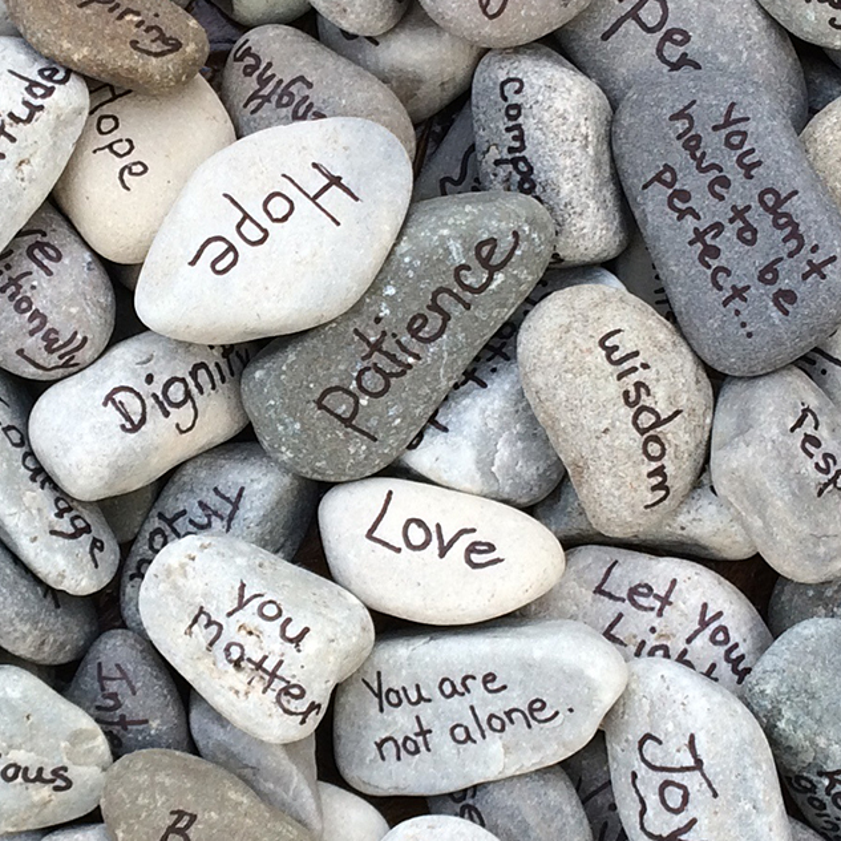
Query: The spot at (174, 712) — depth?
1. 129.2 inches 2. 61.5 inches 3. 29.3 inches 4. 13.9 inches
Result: 4
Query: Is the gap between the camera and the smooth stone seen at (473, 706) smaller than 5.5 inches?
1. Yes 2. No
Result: 2
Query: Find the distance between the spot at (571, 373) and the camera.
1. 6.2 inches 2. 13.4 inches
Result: 2
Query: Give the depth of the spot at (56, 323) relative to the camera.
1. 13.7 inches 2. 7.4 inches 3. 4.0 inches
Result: 1
